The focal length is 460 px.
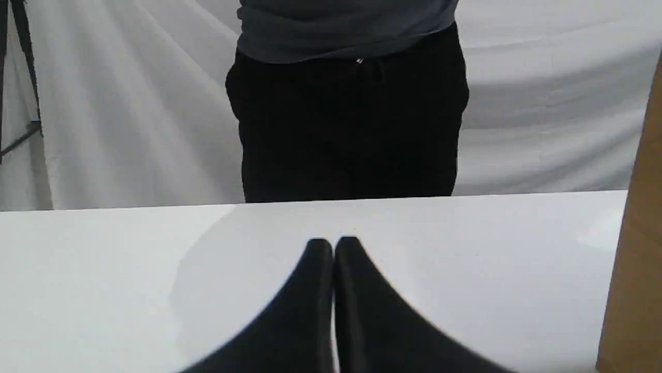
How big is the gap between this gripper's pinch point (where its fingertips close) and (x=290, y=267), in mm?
429

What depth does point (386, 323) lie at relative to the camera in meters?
0.076

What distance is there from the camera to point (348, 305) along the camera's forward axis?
0.275ft

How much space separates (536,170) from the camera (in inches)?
51.57

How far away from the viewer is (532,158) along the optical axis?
1.292 meters

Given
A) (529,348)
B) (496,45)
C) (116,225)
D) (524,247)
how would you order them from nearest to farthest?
1. (529,348)
2. (524,247)
3. (116,225)
4. (496,45)

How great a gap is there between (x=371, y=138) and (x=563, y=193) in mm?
297

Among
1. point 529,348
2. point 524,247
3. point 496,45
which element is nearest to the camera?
point 529,348

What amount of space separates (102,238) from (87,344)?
0.724ft

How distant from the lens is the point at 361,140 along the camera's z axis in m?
0.756

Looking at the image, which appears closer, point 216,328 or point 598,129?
point 216,328

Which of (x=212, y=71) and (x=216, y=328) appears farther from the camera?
(x=212, y=71)

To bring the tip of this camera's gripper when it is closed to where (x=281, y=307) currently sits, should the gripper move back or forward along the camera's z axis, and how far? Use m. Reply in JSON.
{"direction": "back", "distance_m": 0.040}

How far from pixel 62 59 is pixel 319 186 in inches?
36.18

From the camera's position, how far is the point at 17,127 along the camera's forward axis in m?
1.524

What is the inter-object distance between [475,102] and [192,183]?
80.9cm

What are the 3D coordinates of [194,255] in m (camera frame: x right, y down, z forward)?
(-0.160, 0.118, 0.573)

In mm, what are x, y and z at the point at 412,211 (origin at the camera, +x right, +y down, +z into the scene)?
(124, 73, 662)

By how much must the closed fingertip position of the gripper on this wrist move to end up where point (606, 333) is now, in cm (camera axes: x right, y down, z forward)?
(21.1, 10.2, 23.4)

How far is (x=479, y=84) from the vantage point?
3.937 ft

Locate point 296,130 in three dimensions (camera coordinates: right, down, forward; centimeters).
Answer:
(-4.8, -4.7, 75.3)

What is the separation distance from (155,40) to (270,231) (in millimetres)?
825

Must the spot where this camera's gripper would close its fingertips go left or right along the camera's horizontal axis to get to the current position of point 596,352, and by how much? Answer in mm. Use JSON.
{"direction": "right", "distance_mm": 226}

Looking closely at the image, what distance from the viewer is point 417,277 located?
507 mm

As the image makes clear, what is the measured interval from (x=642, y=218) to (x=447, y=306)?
203mm

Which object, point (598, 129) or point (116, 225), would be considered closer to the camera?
point (116, 225)

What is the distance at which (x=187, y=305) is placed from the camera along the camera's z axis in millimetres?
481
